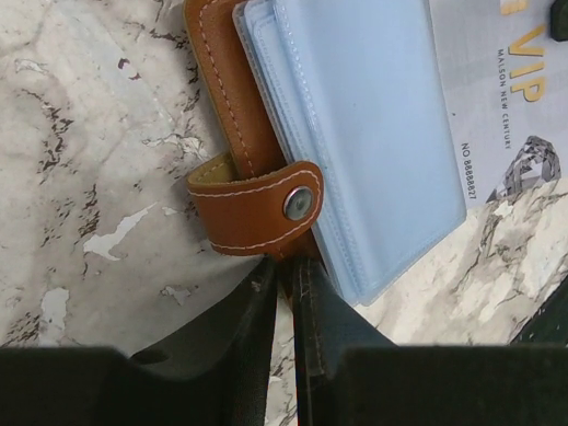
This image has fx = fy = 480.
To line up with the white VIP credit card at <512, 82>, the gripper must shift right.
To be level with the white VIP credit card at <512, 82>, the gripper must still advance six centimetres.
